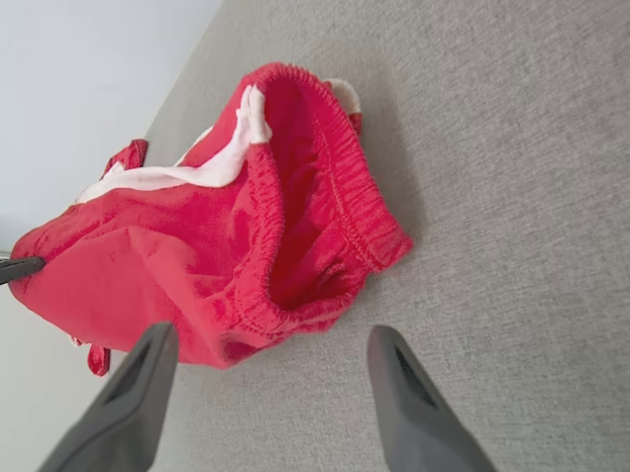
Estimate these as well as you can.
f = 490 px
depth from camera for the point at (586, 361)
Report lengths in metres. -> 0.13
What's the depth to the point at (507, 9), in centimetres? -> 16
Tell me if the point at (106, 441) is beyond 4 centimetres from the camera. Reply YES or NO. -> YES
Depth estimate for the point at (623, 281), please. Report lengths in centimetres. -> 12
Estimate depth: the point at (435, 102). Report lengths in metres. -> 0.18
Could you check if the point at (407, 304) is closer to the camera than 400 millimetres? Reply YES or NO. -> YES
